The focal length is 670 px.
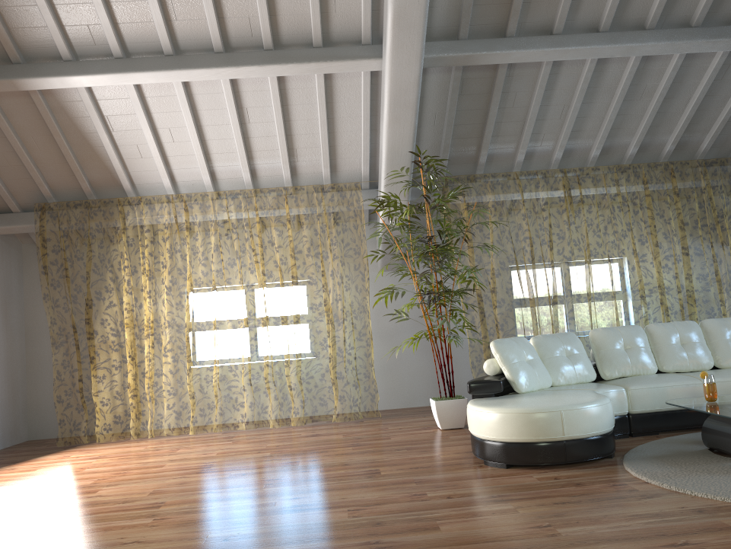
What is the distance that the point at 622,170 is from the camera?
1207 centimetres

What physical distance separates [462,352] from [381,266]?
1436mm

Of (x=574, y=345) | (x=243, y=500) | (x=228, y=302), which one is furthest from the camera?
(x=228, y=302)

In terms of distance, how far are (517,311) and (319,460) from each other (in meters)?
8.35

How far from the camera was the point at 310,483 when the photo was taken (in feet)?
13.8

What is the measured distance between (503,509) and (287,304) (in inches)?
453

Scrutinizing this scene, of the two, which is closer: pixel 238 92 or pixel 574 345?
pixel 574 345

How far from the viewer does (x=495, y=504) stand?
334 centimetres

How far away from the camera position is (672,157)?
7721 mm

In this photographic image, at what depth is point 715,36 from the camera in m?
6.00

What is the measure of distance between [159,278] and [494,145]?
1064cm

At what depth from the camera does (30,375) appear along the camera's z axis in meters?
7.89

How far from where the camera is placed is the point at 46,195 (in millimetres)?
7235

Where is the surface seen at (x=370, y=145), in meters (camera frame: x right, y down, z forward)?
(0.05, -1.36, 7.12)

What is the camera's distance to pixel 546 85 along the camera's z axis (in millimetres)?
6608

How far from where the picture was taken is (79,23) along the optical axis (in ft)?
18.3

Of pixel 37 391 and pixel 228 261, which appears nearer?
pixel 37 391

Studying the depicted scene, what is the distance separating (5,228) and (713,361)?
7.07m

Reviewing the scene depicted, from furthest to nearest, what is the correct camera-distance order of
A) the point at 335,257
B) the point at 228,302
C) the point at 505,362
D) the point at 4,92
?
1. the point at 228,302
2. the point at 335,257
3. the point at 4,92
4. the point at 505,362

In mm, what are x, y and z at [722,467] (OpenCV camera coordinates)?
(1939, 1050, 3647)

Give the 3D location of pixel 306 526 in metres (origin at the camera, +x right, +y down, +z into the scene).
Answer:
(-0.28, 1.20, 3.23)

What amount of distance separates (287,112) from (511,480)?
423cm
